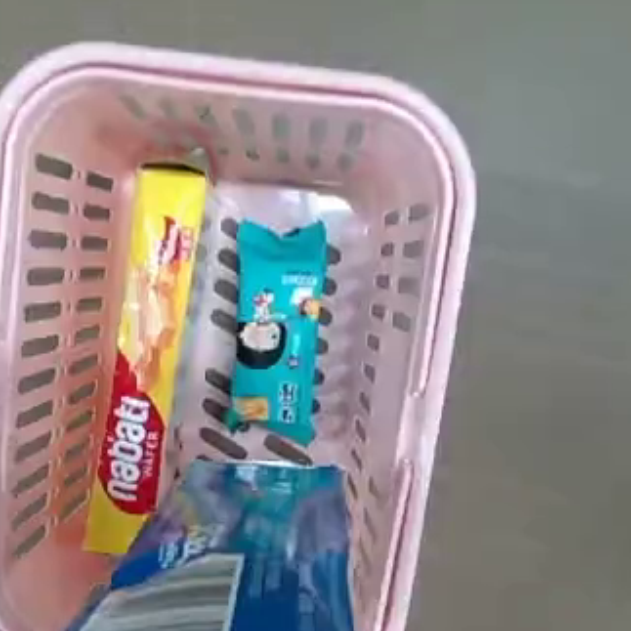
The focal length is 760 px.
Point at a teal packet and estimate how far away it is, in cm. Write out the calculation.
Pixel: (282, 264)
Endpoints: (271, 428), (282, 235)
Size in pixels = √((282 - 271)² + (428 - 235)²) = 193 px
True size ≈ 11.0 cm
Depth = focal length · true size / size in pixels = 760 · 11.0 / 193 = 43.3 cm
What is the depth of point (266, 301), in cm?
42.2
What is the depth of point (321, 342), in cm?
46.1
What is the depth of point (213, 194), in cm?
44.7
